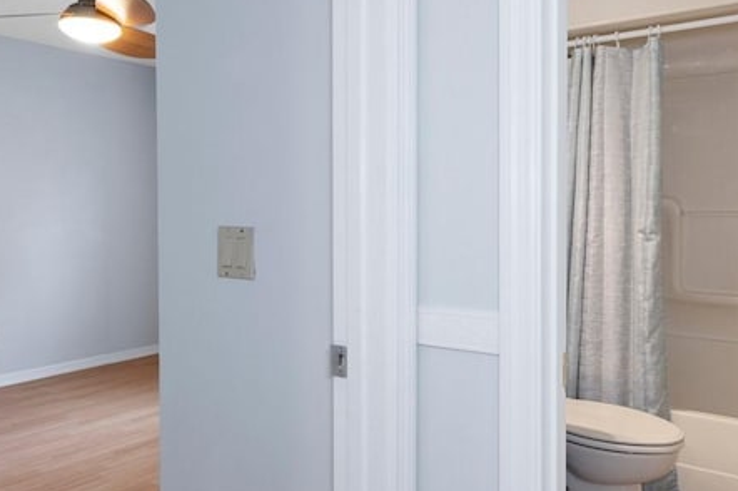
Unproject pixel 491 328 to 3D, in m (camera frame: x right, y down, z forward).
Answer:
(0.20, 0.14, 1.09)

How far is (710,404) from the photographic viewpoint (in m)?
3.15

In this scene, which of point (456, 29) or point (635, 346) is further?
point (635, 346)

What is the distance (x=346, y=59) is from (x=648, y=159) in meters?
1.77

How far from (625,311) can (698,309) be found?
2.92 feet

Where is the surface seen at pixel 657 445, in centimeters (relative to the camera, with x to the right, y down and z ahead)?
(90, 62, 206)

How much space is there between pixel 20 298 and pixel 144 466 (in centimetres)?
210

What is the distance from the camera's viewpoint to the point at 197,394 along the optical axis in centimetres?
143

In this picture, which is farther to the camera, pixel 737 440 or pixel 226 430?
pixel 737 440

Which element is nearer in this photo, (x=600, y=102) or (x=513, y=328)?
(x=513, y=328)

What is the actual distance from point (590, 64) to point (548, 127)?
5.93 feet

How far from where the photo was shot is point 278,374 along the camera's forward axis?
4.22 ft

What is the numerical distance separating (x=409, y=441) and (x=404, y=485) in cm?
7

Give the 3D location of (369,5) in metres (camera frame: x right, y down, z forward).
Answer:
(0.00, -0.41, 1.12)

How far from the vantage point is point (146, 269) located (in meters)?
5.40

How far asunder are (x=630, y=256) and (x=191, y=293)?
1827 mm

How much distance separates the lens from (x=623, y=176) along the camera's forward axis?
257 cm

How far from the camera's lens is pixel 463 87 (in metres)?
1.09

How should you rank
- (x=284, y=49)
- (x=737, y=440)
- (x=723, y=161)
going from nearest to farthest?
(x=284, y=49) → (x=737, y=440) → (x=723, y=161)

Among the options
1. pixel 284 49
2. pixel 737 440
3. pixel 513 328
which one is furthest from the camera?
pixel 737 440

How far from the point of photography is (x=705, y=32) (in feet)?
9.89

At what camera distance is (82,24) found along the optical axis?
9.32 feet

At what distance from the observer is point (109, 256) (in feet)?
16.8
